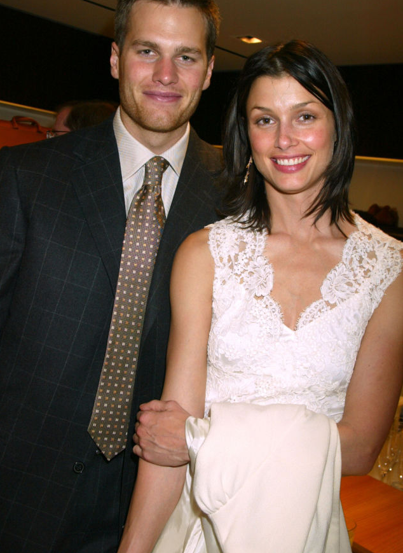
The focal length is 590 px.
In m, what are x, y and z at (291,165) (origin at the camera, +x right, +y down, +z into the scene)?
(0.23, -0.29, 1.52)

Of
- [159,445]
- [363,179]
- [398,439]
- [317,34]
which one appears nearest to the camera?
[159,445]

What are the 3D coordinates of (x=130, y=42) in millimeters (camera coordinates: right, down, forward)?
(-201, -662, 1660)

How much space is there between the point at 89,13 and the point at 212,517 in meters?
5.53

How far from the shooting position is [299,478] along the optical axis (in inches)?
48.8

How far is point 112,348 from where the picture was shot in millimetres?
1547

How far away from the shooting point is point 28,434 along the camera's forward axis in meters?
1.58

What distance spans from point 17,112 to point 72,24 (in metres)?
1.14

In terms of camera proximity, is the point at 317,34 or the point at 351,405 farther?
the point at 317,34

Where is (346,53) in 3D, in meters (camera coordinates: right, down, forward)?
(1.40, -2.16, 5.70)

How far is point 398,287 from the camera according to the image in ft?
5.03

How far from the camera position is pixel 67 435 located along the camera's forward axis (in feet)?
5.20

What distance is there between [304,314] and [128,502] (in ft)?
2.29

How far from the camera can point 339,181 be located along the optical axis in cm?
162

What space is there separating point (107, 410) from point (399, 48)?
16.2 ft

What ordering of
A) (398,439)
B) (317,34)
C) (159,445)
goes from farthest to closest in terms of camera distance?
(317,34) → (398,439) → (159,445)

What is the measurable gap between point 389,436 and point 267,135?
5.39 feet

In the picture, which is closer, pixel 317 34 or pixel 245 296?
pixel 245 296

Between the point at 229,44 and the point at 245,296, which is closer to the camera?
the point at 245,296

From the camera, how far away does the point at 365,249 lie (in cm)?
161

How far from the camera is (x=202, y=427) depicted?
137 centimetres

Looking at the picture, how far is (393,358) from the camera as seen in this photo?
1.48 meters

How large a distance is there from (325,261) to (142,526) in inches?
32.0
